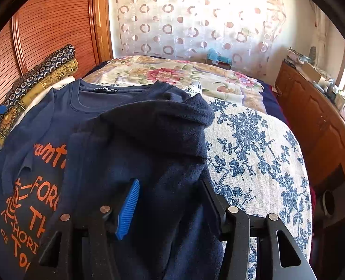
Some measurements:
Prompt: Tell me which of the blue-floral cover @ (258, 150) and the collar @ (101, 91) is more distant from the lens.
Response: the collar

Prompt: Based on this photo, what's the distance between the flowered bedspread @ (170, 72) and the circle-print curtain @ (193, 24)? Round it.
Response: about 102 centimeters

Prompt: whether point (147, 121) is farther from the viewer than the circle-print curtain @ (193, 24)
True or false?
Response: false

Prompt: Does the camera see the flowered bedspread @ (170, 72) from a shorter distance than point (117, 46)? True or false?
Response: true

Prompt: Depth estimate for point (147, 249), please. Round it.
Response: about 9 centimeters

